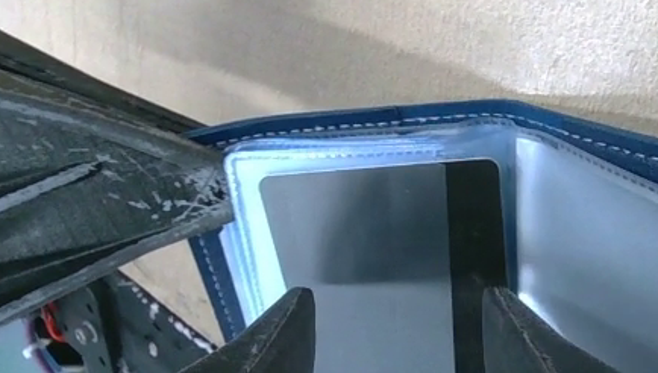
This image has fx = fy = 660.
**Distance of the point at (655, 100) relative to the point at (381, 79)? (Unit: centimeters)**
approx 7.1 cm

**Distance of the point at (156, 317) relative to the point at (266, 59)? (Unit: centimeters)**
approx 18.1 cm

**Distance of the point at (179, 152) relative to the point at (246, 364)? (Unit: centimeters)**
approx 6.5 cm

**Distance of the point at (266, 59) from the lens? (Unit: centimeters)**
The point at (266, 59) sits about 20.1 cm away.

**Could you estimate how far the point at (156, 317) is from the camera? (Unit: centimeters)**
Estimated at 33.4 cm.

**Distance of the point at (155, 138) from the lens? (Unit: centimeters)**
I'd estimate 14.8 cm.

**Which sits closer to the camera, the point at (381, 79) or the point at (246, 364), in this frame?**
That's the point at (246, 364).

